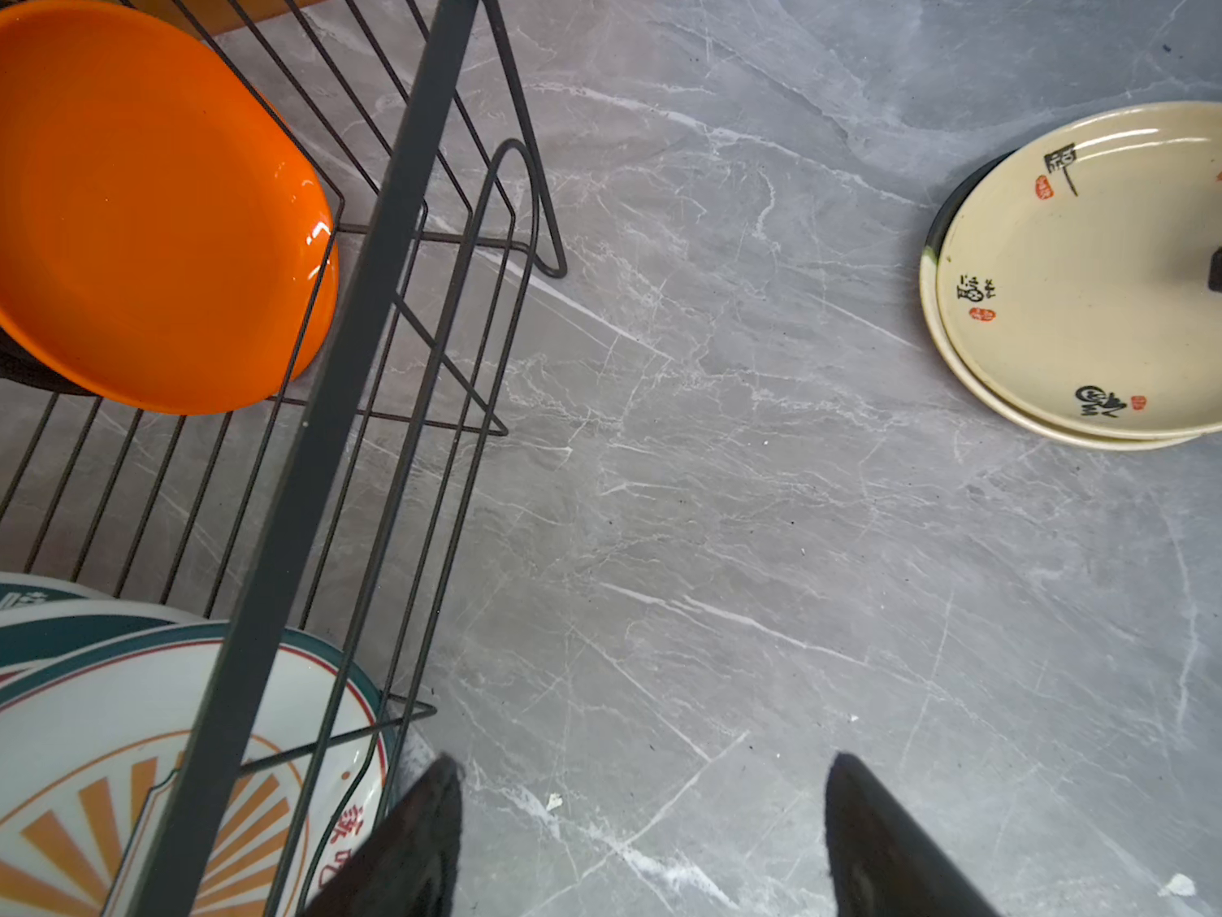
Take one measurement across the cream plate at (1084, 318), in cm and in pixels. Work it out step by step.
Physical size ≈ 14.9 cm
Opposite edges: (1114, 112), (1190, 434)
Size in the image = √((1190 - 1114)² + (434 - 112)²) = 331 px
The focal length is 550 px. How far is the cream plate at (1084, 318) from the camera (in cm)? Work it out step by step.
Depth = focal length · physical size / size in the image = 550 · 14.9 / 331 = 24.8 cm
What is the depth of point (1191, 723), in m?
0.223
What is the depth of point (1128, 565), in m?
0.239
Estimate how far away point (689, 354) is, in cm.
28.9
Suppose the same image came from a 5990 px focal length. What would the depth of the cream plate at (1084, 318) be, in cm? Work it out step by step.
Depth = focal length · physical size / size in the image = 5990 · 14.9 / 331 = 269.6 cm
